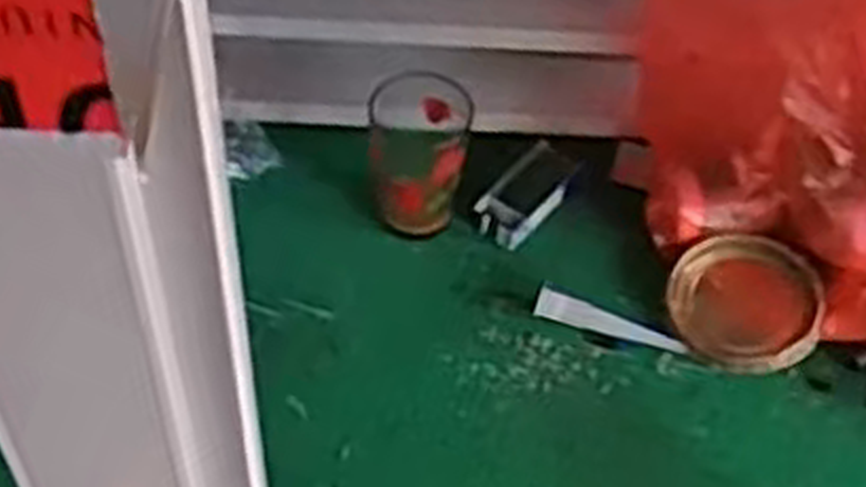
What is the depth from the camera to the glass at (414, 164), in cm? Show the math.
Edge pixels: (428, 71), (398, 233)
True span across the view ≈ 10.7 cm
Apparent span = √((428 - 398)² + (233 - 71)²) = 165 px
Focal length ≈ 1340 px
Depth = focal length · true span / apparent span = 1340 · 10.7 / 165 = 86.9 cm
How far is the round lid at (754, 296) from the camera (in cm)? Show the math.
Edge pixels: (664, 303), (824, 303)
True span across the view ≈ 10.2 cm
Apparent span = 824 - 664 = 160 px
Depth = focal length · true span / apparent span = 1340 · 10.2 / 160 = 85.4 cm
